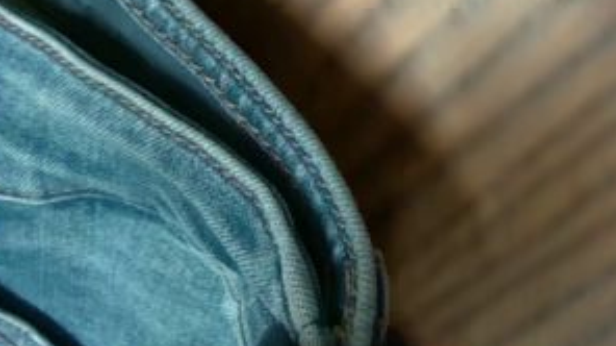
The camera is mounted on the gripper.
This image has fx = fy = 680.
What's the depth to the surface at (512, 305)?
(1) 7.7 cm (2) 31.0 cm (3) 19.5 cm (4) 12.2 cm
(4)
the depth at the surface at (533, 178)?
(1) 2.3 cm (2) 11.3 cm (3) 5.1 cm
(2)
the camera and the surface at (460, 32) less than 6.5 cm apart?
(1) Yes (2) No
(2)
